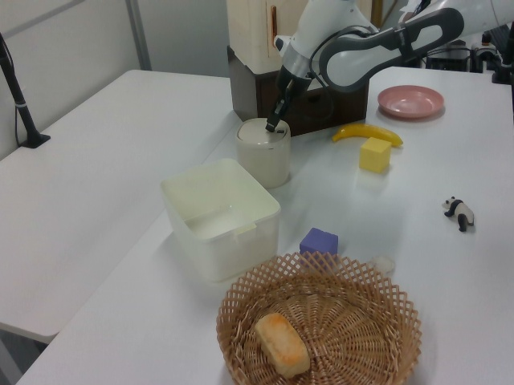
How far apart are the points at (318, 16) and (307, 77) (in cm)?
13.4
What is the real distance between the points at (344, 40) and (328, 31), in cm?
7.2
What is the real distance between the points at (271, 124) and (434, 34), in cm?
43.7
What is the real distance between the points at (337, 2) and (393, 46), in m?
0.150
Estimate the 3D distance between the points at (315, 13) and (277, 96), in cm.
21.8
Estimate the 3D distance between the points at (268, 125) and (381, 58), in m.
0.357
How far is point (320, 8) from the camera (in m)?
0.941
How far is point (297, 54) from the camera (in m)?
1.009
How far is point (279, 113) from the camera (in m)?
1.087
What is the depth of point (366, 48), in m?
0.880
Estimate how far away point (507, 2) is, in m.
0.810
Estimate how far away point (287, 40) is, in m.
1.050
